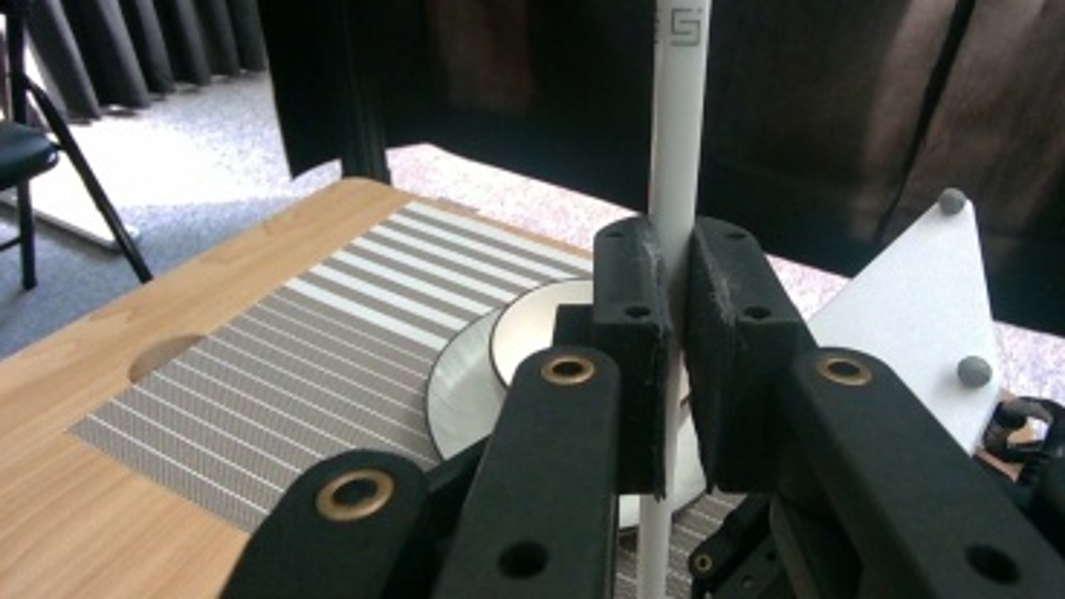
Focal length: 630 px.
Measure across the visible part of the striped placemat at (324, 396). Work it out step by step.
Physical size ≈ 30.2 cm
Edges: (179, 494), (550, 246)
Size in the image = √((550 − 179)² + (494 − 246)²) = 446 px
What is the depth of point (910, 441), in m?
0.061
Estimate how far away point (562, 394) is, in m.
0.068
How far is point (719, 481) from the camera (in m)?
0.083
